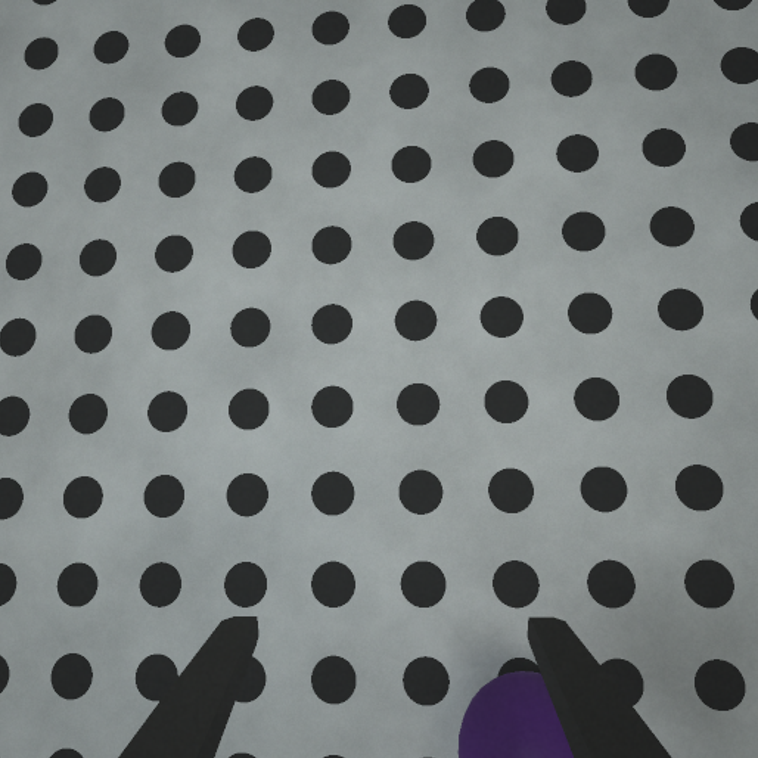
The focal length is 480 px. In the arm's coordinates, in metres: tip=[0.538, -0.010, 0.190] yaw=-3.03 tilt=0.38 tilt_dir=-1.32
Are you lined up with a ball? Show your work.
Ball: at (521, 757)
Where the gripper would land: (407, 533)
Offset right in the picture ~ 0.038 m
Offset up in the picture ~ -0.067 m
Picture right, in the arm's axes = (cos(yaw), sin(yaw)) = (cos(-3.03), sin(-3.03)) = (-0.994, -0.111)
Picture up, in the arm's axes = (-sin(yaw), cos(yaw)) = (0.111, -0.994)
Move = offset right * picture right + offset up * picture up = 0.038 * (-0.994, -0.111) + (-0.067) * (0.111, -0.994) = (-0.045, 0.062) m
Goal = tip + move = (0.538, -0.010) + (-0.045, 0.062) = (0.493, 0.052) m
Distance to move = sqrt((-0.045)**2 + 0.062**2) = 0.077 m
Lined up (within 0.02 m)? 0.077 >= 0.02, so no
